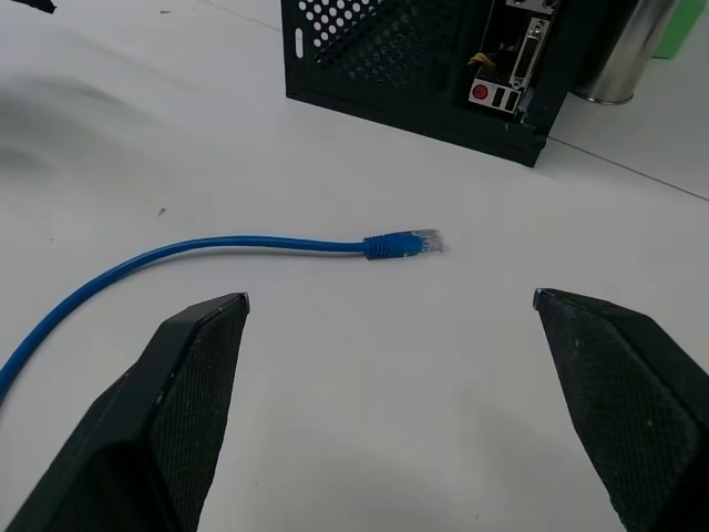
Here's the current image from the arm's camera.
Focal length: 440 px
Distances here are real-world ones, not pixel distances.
### distance from the spot at (417, 198) to the spot at (453, 170)? Roughly is fine. Reply in plain English.
A straight line from the spot at (417, 198) to the spot at (453, 170) would be 42 mm long.

### What is the depth value of the spot at (417, 198)? Roughly is fine. Reply in plain English.
The range from the camera to the spot at (417, 198) is 258 mm.

### Need to know the nearer one: the spot at (459, 494) or the spot at (127, 264). Reply in plain English.
Of the spot at (459, 494) and the spot at (127, 264), the camera is closer to the spot at (459, 494).

### I need the depth offset of the spot at (453, 170) relative to the spot at (588, 412), please. Roughly is fine. Reply in plain English.
Subtracting the depth of the spot at (588, 412) from that of the spot at (453, 170) gives 201 mm.

### Tell me the distance between the spot at (588, 412) and the spot at (459, 494). Roughly is fine. Reply in plain English.
The distance of the spot at (588, 412) from the spot at (459, 494) is about 59 mm.

### From where this photo was taken, how far away is the spot at (316, 235)? Roughly is fine. Reply in plain English.
The spot at (316, 235) has a depth from the camera of 226 mm.

### Estimate the real-world distance between the spot at (127, 264) and the spot at (316, 235). Roughly is fine. Reply in plain English.
distance from the spot at (127, 264) to the spot at (316, 235) is roughly 90 mm

### I need to know if the spot at (299, 236) is closer than 500 mm to the camera.
yep

